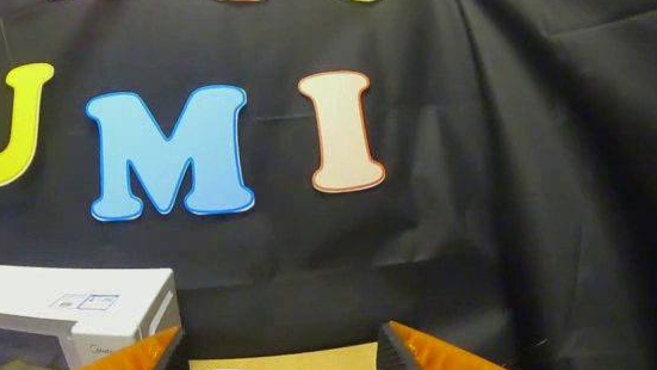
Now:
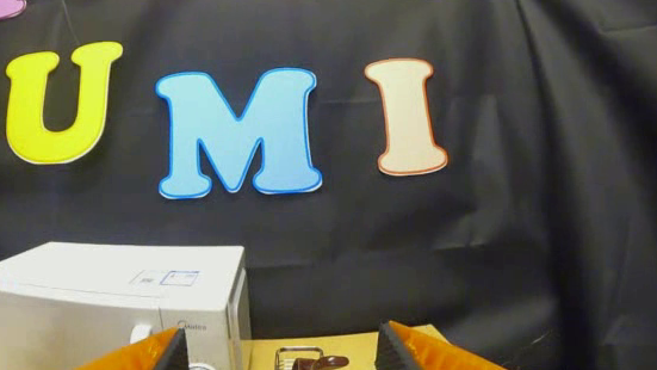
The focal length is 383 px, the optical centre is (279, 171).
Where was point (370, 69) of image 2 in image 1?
[303, 84]
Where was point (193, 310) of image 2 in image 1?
[104, 335]
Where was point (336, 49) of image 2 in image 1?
[269, 64]
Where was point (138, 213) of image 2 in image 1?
[72, 235]
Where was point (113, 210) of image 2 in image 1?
[48, 233]
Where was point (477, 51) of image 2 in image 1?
[417, 61]
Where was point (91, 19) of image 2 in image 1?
[26, 39]
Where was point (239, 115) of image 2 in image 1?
[168, 135]
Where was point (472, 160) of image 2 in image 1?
[413, 174]
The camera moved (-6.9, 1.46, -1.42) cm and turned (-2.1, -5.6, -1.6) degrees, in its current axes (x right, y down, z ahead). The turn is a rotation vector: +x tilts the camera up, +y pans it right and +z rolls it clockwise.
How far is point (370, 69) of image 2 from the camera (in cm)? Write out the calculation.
In image 1: (303, 84)
Lens distortion: too large to triangulate
Depth ≈ 84.4 cm
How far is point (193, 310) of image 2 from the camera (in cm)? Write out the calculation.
In image 1: (104, 335)
Lens distortion: too large to triangulate
Depth ≈ 40.5 cm
